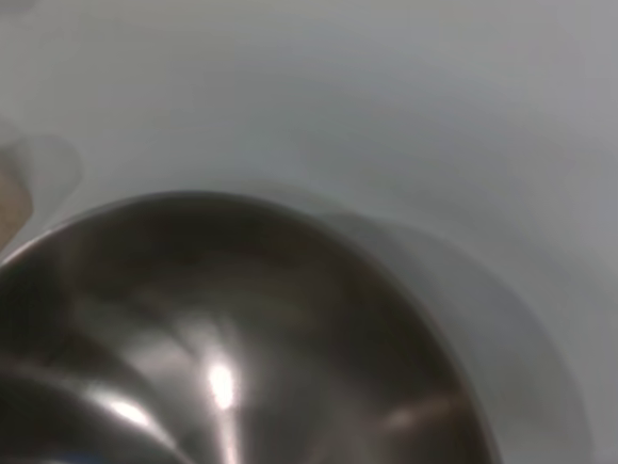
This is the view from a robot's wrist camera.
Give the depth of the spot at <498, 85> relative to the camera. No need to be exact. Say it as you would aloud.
thirty centimetres
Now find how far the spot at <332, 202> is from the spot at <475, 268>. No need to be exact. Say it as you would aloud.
seven centimetres
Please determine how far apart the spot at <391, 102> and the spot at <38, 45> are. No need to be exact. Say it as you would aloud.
twenty-one centimetres
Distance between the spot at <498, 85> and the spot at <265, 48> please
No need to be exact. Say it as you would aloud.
twelve centimetres
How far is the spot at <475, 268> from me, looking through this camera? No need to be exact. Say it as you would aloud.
twenty-nine centimetres
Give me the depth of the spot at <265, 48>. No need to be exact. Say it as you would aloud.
thirty-four centimetres
